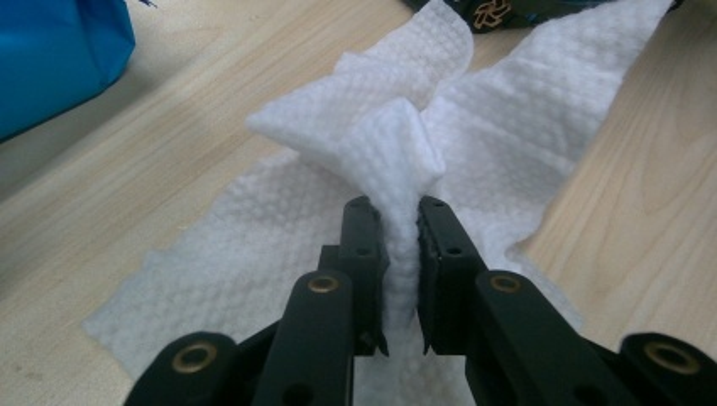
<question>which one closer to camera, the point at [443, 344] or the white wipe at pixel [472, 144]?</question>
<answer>point at [443, 344]</answer>
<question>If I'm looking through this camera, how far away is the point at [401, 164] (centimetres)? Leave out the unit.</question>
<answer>9.1</answer>
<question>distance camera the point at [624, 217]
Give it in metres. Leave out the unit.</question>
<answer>0.130</answer>
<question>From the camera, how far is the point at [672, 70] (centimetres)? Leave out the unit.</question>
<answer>16.5</answer>
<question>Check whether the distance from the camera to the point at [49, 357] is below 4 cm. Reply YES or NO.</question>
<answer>NO</answer>
